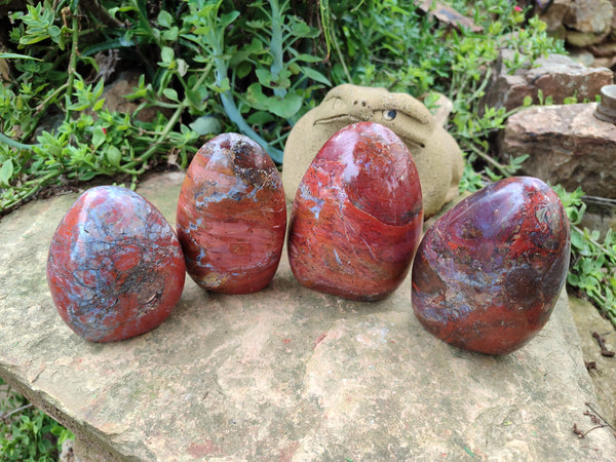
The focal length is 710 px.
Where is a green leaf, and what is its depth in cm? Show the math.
Location: (274, 102)
Endpoints: (246, 94), (300, 108)
Size in the image = √((300 - 246)² + (108 - 94)²) = 56 px
True size ≈ 5.2 cm
Distance from the camera = focal length × true size / size in the image = 710 × 5.2 / 56 = 65.9 cm
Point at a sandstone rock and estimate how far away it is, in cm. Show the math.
Location: (545, 81)
Endpoints: (489, 86), (612, 76)
Size in the image = √((612 - 489)² + (86 - 76)²) = 123 px
True size ≈ 14.6 cm
Distance from the camera = focal length × true size / size in the image = 710 × 14.6 / 123 = 84.3 cm
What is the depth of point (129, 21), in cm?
70.2
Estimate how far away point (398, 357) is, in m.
0.510
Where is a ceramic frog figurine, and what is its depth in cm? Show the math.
Location: (391, 116)
Endpoints: (297, 124), (461, 155)
Size in the image = √((461 - 297)² + (155 - 124)²) = 167 px
True size ≈ 14.8 cm
Distance from the camera = focal length × true size / size in the image = 710 × 14.8 / 167 = 62.9 cm
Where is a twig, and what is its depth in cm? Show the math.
Location: (72, 65)
Endpoints: (67, 120), (76, 14)
Size in the image = √((76 - 67)² + (120 - 14)²) = 106 px
True size ≈ 9.9 cm
Distance from the camera = focal length × true size / size in the image = 710 × 9.9 / 106 = 66.3 cm
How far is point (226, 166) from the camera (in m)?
0.493
